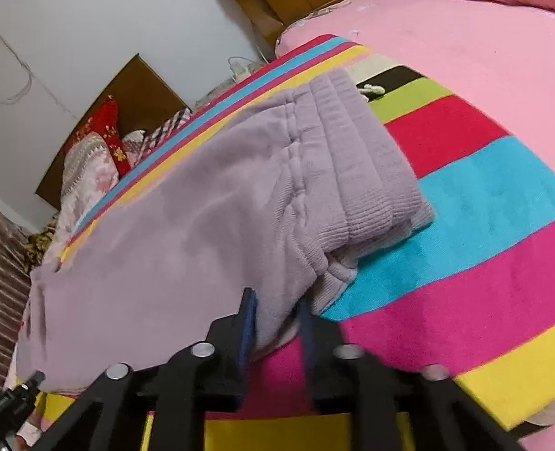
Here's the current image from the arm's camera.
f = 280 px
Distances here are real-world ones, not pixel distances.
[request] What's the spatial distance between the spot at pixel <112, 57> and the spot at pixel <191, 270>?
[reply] 68.4 in
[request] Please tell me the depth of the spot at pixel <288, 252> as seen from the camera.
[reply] 5.1 in
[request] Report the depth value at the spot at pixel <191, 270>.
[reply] 6.9 in
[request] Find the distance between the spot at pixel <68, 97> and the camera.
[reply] 52.0 in
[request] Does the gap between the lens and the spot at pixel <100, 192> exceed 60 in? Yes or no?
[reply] no
